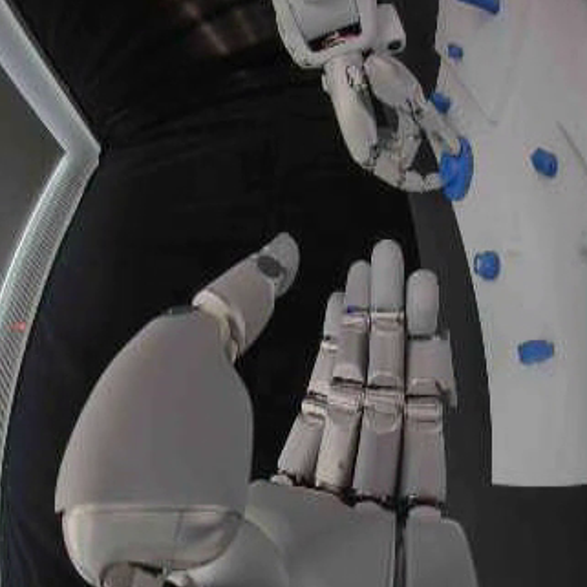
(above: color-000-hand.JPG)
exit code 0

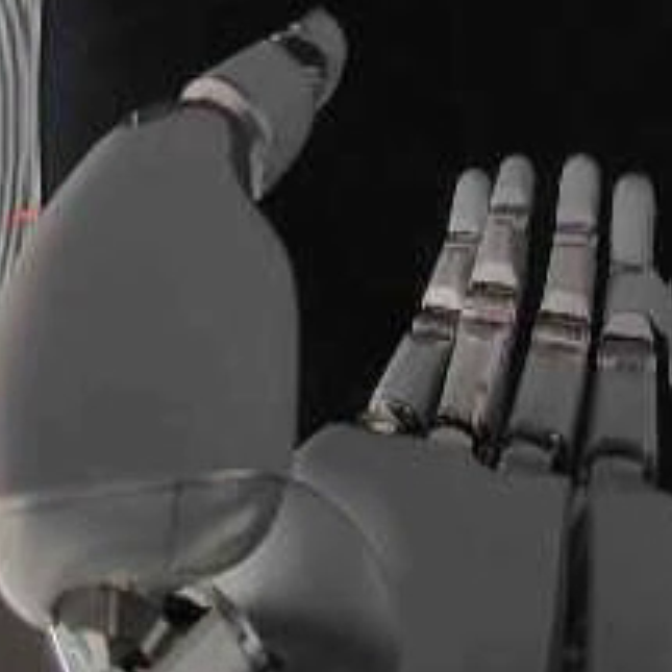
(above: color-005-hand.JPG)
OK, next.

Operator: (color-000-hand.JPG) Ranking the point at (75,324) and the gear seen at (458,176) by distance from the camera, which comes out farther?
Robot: The point at (75,324)
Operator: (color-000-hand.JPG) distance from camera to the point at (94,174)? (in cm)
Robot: Approximately 124.7 cm
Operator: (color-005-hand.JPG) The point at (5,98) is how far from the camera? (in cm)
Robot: Approximately 99.2 cm
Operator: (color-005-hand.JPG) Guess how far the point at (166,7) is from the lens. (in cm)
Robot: Approximately 74.6 cm
